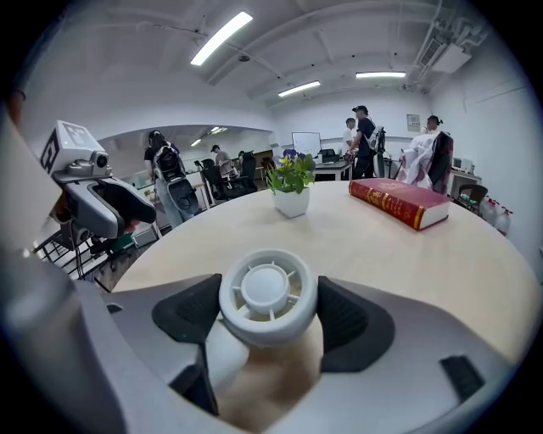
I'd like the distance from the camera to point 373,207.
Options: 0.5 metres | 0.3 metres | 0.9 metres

0.3 metres

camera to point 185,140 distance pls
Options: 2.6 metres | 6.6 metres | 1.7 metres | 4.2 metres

4.2 metres

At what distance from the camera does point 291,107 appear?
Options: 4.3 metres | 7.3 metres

4.3 metres

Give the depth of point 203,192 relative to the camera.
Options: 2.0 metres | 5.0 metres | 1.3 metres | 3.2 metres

2.0 metres

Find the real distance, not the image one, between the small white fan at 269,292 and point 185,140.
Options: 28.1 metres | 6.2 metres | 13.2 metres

6.2 metres

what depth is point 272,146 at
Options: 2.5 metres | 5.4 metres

5.4 metres

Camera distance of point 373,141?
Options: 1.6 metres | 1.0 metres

1.6 metres

